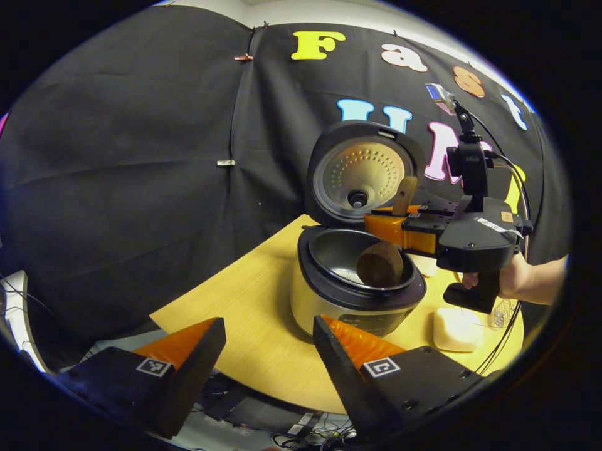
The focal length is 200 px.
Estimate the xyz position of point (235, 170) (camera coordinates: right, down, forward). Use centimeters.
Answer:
(-32.6, -32.1, 94.9)

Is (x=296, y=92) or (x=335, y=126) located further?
(x=296, y=92)

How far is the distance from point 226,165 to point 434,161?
984 mm

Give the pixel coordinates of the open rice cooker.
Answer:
(351, 285)

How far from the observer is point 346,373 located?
0.070 meters

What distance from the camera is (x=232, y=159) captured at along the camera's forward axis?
92.3cm

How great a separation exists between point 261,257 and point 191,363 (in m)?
0.508

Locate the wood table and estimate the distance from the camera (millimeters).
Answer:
(251, 319), 349 millimeters

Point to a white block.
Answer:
(454, 329)

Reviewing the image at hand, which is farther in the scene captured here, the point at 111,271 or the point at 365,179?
the point at 111,271

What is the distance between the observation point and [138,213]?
1.822ft

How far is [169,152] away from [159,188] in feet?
0.541

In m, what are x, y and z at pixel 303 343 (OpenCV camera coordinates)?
(0.014, 0.247, 0.313)

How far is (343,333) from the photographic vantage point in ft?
0.375

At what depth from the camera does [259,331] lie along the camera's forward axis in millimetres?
324

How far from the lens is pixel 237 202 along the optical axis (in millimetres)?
1013

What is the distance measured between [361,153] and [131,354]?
41.0cm

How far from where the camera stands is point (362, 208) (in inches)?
16.69

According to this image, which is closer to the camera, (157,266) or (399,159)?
(399,159)

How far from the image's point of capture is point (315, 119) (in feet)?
2.752
